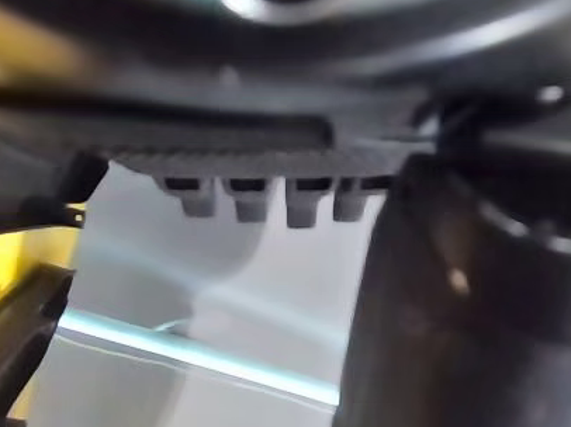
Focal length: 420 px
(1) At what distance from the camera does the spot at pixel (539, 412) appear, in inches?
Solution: 1.7 in
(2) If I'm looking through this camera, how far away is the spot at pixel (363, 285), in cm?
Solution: 6.3 cm
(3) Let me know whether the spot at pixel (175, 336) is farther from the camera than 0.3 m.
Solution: yes
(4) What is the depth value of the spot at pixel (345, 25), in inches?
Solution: 1.8 in
